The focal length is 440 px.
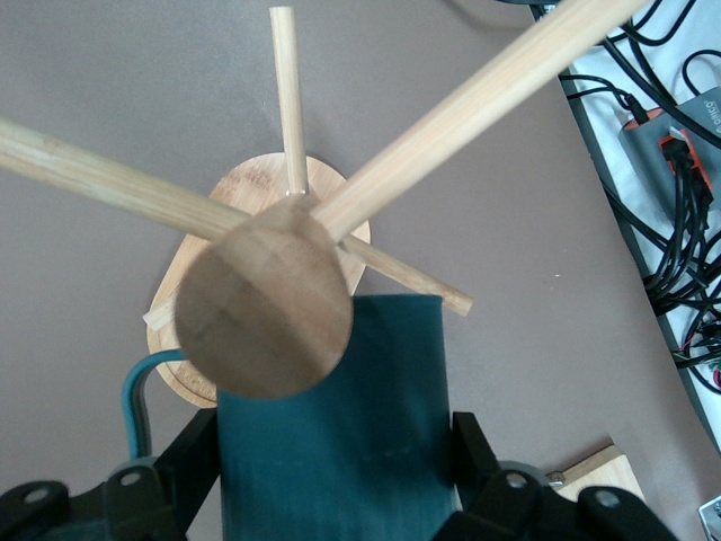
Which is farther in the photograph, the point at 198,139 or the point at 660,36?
the point at 660,36

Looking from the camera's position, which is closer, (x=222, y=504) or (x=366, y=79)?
(x=222, y=504)

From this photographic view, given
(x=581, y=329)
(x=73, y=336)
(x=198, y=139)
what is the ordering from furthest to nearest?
(x=581, y=329)
(x=73, y=336)
(x=198, y=139)

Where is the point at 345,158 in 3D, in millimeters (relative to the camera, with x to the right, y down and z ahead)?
(-14, -90, 336)

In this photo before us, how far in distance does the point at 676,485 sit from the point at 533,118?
39.6cm

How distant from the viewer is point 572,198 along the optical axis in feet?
1.196

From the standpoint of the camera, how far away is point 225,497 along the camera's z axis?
4.90 inches

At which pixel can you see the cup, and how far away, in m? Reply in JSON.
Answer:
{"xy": [337, 434], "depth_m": 0.111}

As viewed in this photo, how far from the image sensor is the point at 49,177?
87 millimetres

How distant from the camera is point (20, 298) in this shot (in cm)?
33.1

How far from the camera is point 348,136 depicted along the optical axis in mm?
333

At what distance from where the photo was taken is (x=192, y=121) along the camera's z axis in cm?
31.8

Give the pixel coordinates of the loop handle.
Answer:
[135, 388]

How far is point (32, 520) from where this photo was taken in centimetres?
9.4

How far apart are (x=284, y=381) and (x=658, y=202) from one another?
0.417 m

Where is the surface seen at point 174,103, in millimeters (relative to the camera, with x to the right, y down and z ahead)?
(-137, -125, 314)

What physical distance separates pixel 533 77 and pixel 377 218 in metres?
0.273

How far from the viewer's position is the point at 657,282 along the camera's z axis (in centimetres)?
36.7

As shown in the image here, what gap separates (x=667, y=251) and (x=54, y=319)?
18.85 inches
